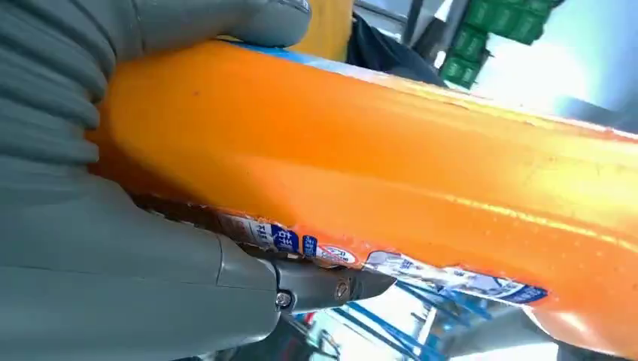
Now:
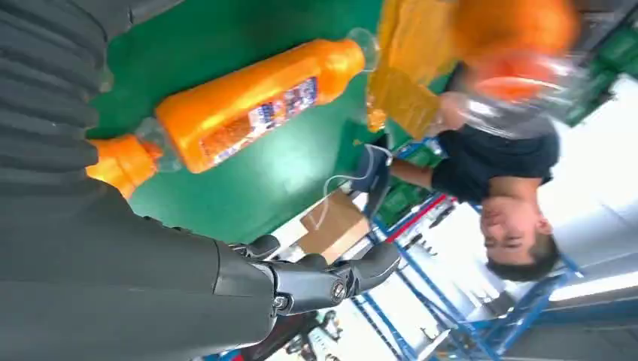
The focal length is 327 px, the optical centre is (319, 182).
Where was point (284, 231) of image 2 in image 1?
hidden
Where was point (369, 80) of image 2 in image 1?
hidden
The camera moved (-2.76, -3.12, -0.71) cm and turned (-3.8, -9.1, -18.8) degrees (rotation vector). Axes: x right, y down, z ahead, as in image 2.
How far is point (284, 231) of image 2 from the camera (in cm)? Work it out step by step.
Match in image 1: hidden, so can't triangulate
Depth by eye ≈ 94.5 cm
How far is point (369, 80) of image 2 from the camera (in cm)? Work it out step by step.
Match in image 1: hidden, so can't triangulate
Depth by eye ≈ 63.6 cm
